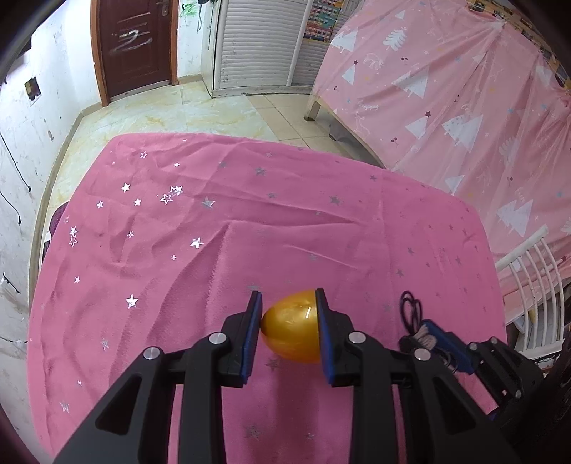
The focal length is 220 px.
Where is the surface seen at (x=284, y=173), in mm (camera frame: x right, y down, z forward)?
(-3, -69, 211)

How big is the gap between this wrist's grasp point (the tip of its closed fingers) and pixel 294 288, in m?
0.03

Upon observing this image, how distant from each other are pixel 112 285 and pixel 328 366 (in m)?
0.16

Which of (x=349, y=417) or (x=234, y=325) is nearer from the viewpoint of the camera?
(x=234, y=325)

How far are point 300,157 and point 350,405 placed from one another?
0.24 m

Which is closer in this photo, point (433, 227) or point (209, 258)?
point (209, 258)

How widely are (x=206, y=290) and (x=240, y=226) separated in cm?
5.7

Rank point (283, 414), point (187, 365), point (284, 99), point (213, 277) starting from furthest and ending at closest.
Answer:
point (284, 99) > point (213, 277) > point (283, 414) > point (187, 365)

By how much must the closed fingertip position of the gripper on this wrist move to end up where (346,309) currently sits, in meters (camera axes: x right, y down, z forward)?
(0.046, 0.016, 0.027)

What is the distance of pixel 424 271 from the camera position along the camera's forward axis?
0.19 m

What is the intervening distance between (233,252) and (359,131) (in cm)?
136.9

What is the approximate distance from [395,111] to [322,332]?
4.350 feet

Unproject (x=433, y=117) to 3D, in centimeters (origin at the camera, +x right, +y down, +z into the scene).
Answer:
(76.7, -65.5, 81.2)

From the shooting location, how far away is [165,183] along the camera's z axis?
177 millimetres

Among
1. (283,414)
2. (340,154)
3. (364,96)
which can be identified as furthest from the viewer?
(340,154)

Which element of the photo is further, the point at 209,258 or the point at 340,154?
the point at 340,154

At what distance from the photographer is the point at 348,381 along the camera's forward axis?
0.07 meters

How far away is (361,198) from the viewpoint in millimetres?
217

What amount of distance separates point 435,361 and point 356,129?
1459 mm

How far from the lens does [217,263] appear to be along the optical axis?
15.4 centimetres

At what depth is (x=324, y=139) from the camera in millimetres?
1549

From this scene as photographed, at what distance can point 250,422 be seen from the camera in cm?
10.5

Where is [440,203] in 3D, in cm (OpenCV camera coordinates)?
(22.1, -5.7, 25.5)

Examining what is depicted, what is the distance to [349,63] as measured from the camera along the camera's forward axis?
1046 millimetres

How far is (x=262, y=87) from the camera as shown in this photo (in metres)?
1.69

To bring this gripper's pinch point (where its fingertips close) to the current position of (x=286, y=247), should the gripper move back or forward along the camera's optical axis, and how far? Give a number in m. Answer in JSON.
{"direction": "forward", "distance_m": 0.042}

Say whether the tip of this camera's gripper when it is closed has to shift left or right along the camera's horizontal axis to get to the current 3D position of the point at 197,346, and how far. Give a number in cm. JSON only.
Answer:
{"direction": "left", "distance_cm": 3.4}
